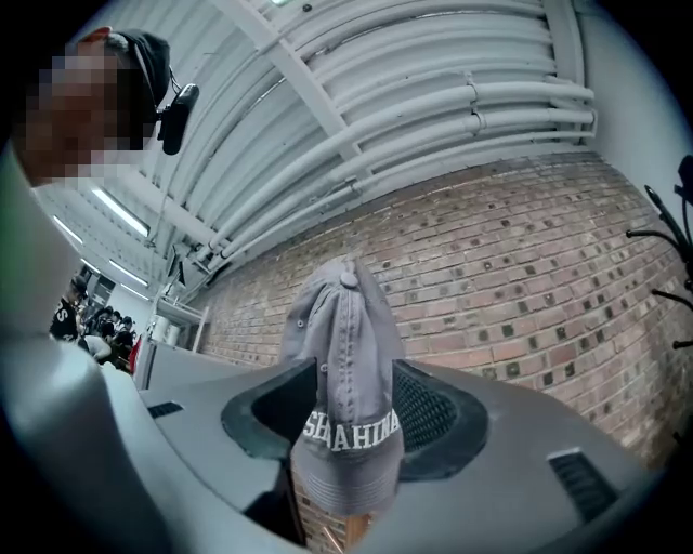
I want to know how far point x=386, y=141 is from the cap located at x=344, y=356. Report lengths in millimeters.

roughly 1378 mm

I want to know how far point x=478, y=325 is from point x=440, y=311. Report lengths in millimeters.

roughly 134 mm

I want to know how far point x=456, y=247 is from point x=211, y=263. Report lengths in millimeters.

roughly 2377 mm

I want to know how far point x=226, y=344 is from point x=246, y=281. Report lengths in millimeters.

roughly 611 mm

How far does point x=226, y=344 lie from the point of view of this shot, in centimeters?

roughly 111.7 cm

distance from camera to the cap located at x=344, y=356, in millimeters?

roughly 112 mm

